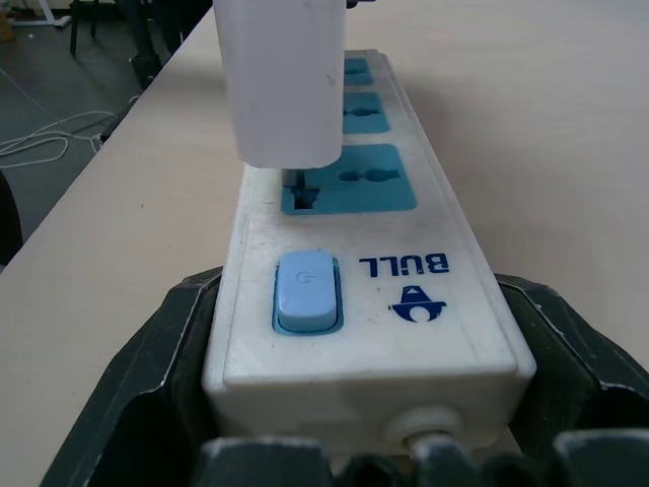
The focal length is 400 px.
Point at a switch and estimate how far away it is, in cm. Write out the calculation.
Position in the image: (305, 290)
Edges: (275, 294), (336, 290)
Span in the image = sqrt((336 - 275)^2 + (294 - 290)^2) = 61 px
True span: about 1.1 cm
Distance from the camera = focal length * true span / span in the image = 400 * 1.1 / 61 = 7.2 cm
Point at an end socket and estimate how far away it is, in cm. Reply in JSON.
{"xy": [349, 179], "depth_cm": 10.7}
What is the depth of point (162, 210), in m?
0.158
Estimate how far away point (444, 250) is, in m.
0.080
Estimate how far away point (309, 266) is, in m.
0.074
